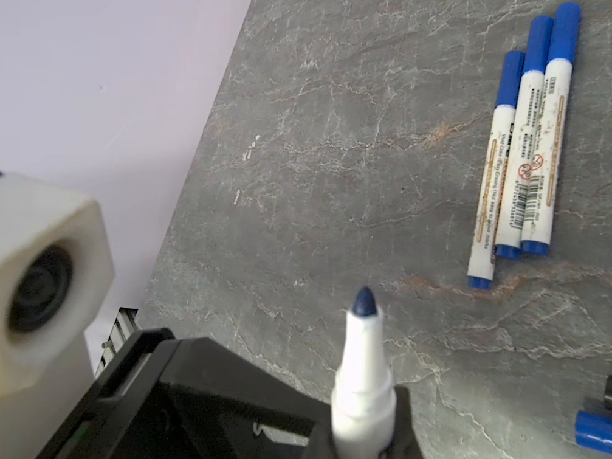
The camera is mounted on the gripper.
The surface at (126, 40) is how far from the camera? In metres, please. From the lens, the surface at (126, 40) is about 0.567 m away.
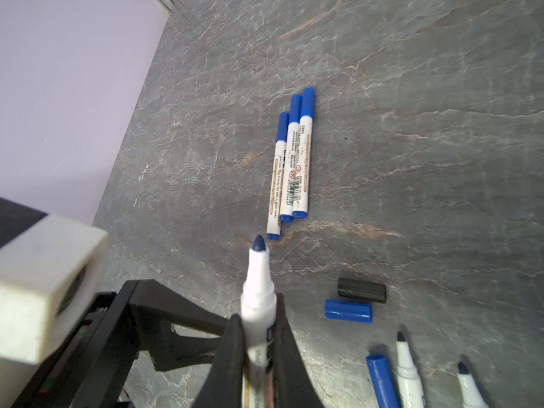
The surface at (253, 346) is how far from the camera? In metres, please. From the lens, the surface at (253, 346) is about 0.083 m away.
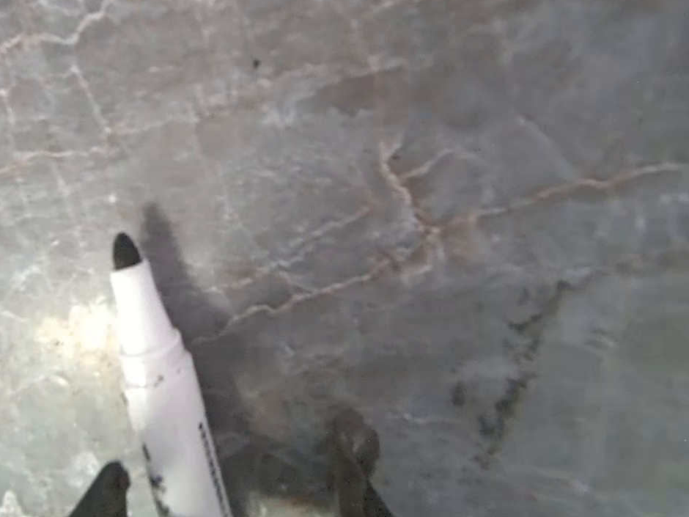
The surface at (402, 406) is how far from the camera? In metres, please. From the lens, the surface at (402, 406) is about 0.097 m away.
